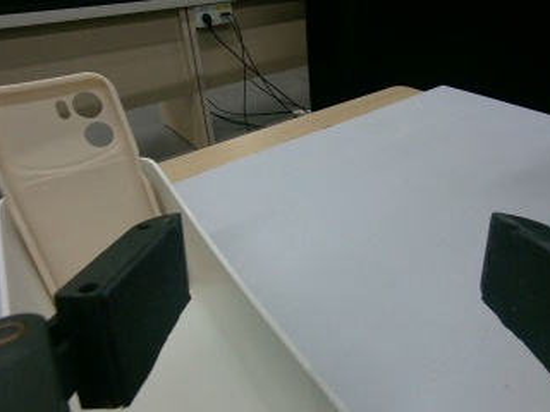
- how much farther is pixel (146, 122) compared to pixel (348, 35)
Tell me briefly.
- The front-to-back separation from pixel (348, 35) back to pixel (146, 122) is 35.0in.
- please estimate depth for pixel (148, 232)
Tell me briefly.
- Pixel (148, 232) lies at roughly 3.5in from the camera.
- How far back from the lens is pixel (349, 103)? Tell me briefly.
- The camera is separated from pixel (349, 103) by 25.9in.
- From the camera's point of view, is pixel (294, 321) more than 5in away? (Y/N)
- Y.
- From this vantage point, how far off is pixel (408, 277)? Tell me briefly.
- From the viewpoint of this photo, pixel (408, 277) is 11.4in away.
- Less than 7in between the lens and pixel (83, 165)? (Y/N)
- N.
